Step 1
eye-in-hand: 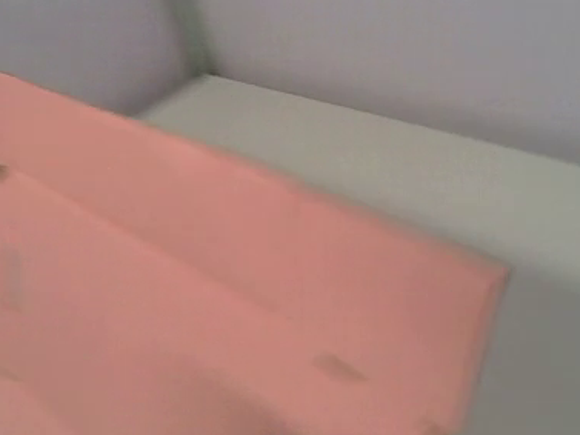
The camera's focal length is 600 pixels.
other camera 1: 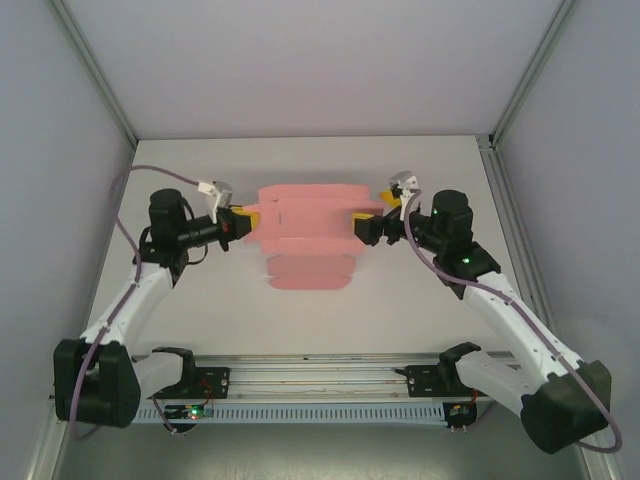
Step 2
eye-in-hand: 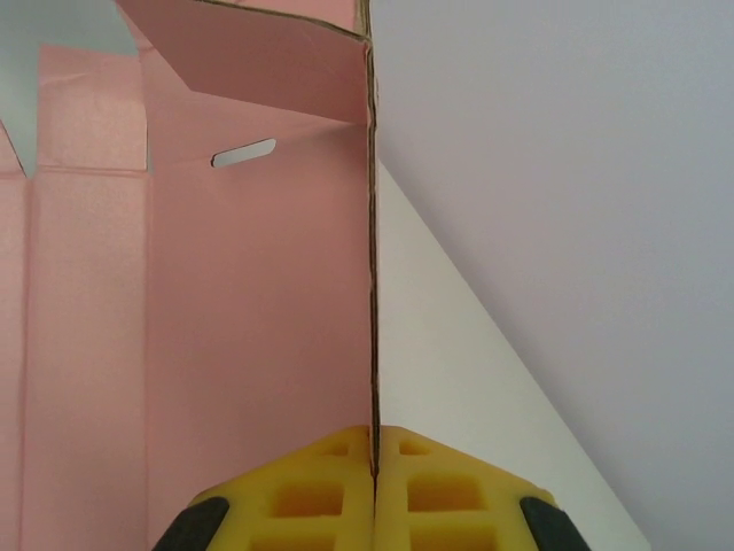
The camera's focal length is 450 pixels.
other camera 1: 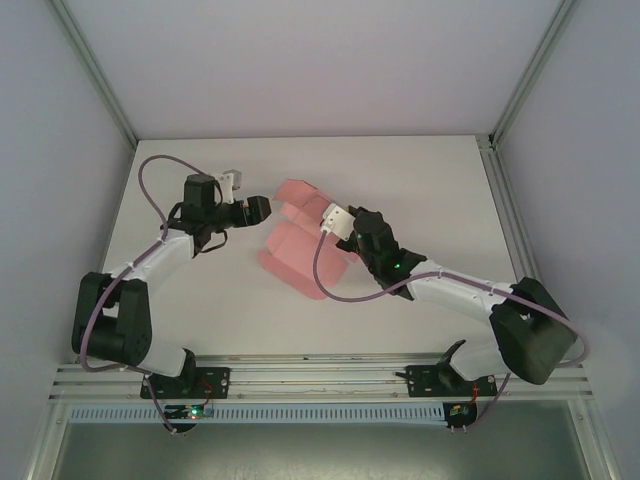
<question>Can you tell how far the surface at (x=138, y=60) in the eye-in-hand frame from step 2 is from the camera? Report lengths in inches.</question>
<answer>5.2</answer>
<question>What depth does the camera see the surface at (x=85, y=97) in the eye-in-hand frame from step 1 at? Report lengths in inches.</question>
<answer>32.1</answer>
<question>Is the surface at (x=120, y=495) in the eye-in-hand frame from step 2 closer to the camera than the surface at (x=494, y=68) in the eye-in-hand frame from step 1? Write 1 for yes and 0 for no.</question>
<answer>1</answer>
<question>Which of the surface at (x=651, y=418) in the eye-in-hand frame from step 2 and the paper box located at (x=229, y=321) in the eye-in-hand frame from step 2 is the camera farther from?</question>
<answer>surface at (x=651, y=418) in the eye-in-hand frame from step 2</answer>
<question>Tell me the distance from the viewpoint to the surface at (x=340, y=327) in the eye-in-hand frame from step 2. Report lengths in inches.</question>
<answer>5.0</answer>
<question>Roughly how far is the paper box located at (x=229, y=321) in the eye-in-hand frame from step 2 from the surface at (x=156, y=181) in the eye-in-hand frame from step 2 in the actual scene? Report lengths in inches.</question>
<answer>1.9</answer>
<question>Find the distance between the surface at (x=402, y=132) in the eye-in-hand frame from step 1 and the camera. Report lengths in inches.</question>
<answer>25.6</answer>
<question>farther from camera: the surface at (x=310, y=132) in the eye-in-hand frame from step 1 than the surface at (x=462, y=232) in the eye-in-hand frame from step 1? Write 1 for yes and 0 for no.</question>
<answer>1</answer>
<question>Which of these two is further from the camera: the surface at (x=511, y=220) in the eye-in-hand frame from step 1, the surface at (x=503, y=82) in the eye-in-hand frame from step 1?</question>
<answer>surface at (x=503, y=82) in the eye-in-hand frame from step 1</answer>
